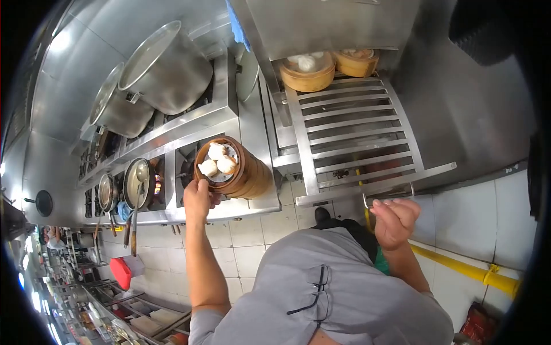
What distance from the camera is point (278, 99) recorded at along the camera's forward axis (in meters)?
0.495

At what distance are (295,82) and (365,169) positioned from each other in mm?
260

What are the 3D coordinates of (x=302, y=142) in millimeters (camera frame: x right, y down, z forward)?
(67, -72, 388)

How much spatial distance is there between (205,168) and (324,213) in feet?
3.729

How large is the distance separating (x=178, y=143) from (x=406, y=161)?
987 millimetres

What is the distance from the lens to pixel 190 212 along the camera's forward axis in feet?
1.195

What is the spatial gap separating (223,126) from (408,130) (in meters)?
0.731

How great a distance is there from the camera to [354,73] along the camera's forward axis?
38.0cm

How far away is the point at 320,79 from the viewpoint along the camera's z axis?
14.11 inches

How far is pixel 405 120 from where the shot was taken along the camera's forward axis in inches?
13.50

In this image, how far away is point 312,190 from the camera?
36.1 cm

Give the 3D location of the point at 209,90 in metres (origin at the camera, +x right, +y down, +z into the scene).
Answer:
(-0.288, -0.387, 0.709)

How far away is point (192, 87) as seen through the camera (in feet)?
2.280

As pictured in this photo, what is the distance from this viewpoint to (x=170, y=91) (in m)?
0.678

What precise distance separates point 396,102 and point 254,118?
61.0cm

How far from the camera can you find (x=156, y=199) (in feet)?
2.741

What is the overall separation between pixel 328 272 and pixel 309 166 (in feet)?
0.722

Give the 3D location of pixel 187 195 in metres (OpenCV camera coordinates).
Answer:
(-0.201, 0.048, 0.383)
